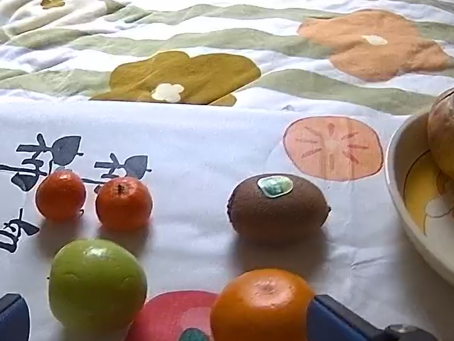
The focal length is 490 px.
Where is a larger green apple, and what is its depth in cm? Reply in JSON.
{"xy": [98, 284], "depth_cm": 25.3}
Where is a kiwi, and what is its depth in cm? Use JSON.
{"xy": [278, 209], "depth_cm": 29.3}
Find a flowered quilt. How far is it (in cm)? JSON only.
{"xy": [226, 18], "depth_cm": 94.9}
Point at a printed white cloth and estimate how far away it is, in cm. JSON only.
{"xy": [212, 150], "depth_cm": 38.8}
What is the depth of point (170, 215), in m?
0.343
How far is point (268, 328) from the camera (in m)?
0.228
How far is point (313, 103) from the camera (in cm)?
71.3
